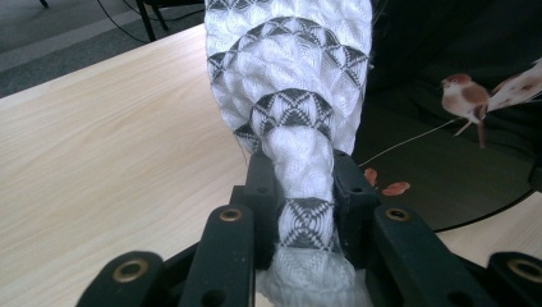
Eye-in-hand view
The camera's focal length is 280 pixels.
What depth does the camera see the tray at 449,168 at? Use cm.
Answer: 29.9 centimetres.
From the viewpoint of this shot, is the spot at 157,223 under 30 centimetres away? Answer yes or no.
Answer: Yes
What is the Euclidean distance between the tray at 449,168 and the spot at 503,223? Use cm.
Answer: It comes to 7.0 centimetres.
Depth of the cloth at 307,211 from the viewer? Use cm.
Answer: It's 7.6 centimetres away.
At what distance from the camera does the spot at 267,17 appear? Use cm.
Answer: Somewhere near 9.7 centimetres.
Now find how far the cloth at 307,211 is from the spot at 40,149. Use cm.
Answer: ~33.6 centimetres
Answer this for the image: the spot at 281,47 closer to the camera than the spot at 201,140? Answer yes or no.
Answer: Yes
